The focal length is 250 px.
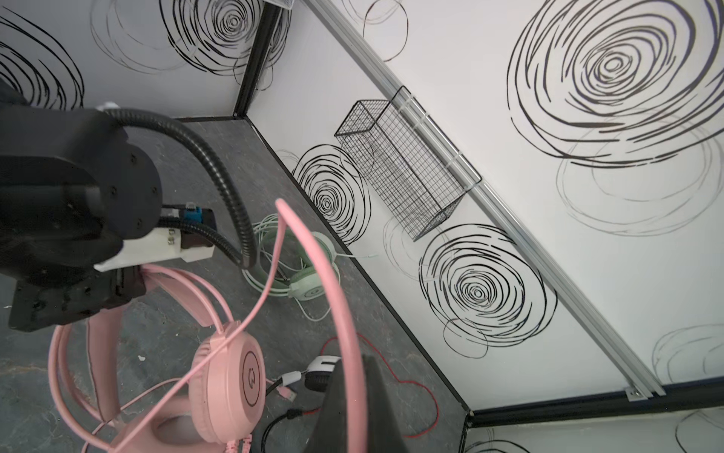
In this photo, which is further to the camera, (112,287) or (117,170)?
(112,287)

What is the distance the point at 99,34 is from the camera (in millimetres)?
510

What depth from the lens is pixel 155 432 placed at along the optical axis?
263 mm

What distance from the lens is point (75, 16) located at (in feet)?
1.533

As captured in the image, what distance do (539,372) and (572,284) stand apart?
0.258 meters

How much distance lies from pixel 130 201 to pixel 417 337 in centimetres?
80.8

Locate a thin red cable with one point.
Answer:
[437, 411]

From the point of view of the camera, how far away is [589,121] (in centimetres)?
44.2

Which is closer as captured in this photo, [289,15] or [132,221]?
[132,221]

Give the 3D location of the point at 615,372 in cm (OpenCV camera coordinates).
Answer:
(56.3, 29.8, 54.3)

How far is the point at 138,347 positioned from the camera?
41.6cm

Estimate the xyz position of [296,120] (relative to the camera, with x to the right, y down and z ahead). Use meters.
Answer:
(-0.185, -0.312, 0.816)

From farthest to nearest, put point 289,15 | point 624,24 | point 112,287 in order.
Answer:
point 289,15 → point 624,24 → point 112,287

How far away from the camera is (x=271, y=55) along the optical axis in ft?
2.593

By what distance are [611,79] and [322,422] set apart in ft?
2.014

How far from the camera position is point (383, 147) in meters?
0.679

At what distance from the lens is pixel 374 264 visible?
81.3 cm

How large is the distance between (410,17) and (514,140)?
1.082 ft
